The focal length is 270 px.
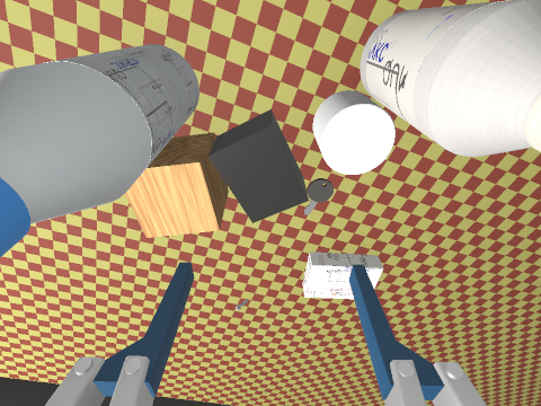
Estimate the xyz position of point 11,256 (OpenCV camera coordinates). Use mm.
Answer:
(-286, 59, 306)

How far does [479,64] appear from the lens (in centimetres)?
9.8

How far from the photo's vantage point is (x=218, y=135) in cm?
23.0

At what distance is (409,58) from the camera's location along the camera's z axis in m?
0.132

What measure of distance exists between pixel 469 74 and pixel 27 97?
0.498ft

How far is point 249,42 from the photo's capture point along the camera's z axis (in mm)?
194

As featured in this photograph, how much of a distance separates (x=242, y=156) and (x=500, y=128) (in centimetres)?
14.4

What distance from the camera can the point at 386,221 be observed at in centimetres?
28.4

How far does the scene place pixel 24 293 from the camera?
34.1 cm

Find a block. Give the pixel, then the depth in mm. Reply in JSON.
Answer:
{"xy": [259, 167], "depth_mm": 202}

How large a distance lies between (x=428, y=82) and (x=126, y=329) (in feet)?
1.461

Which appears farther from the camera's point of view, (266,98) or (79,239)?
(79,239)

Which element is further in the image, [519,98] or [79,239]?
[79,239]

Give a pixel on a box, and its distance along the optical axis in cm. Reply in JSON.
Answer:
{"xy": [335, 273], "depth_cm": 29.5}

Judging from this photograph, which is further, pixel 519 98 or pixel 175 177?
pixel 175 177

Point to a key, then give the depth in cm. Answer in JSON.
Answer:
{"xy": [318, 193], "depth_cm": 26.0}

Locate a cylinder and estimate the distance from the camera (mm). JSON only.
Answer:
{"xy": [353, 132], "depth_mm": 186}

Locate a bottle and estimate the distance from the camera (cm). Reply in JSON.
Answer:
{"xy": [45, 151], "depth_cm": 8.3}

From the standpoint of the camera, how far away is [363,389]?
0.500 metres

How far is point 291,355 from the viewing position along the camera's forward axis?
430 millimetres

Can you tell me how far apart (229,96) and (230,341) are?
0.347 meters

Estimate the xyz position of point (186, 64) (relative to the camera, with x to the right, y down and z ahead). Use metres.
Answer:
(-0.060, -0.099, 0.195)
